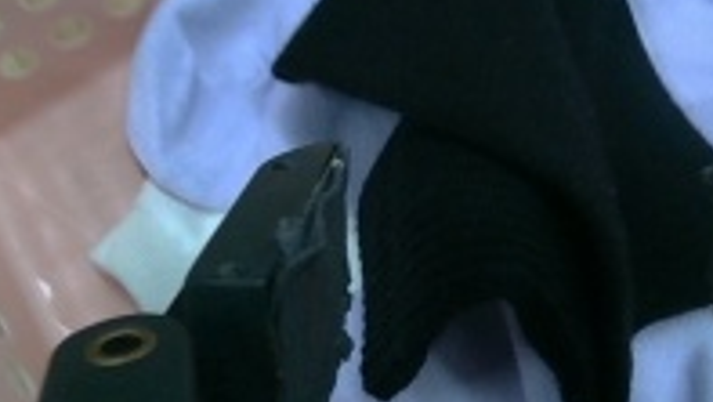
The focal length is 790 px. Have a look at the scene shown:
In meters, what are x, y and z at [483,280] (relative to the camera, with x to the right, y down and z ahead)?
(0.019, 0.012, 0.115)

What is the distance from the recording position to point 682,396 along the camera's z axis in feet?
0.482

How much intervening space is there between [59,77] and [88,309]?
0.202 feet

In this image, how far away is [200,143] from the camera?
201 mm

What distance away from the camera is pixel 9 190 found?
217 mm

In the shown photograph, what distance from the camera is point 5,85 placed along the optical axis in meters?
0.209

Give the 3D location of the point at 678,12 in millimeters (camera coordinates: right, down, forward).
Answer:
(83, -49, 192)

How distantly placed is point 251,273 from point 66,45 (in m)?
0.157

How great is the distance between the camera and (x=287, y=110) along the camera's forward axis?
202 mm

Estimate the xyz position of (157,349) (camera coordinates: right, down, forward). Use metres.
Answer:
(-0.017, 0.013, 0.071)

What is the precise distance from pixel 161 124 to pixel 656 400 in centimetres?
13.1

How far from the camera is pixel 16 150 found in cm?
22.0

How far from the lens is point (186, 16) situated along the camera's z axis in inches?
7.93

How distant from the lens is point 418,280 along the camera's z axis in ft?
0.403

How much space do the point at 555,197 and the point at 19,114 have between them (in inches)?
6.10

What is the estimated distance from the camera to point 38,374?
0.187 meters

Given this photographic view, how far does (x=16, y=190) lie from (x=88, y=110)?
0.089 feet
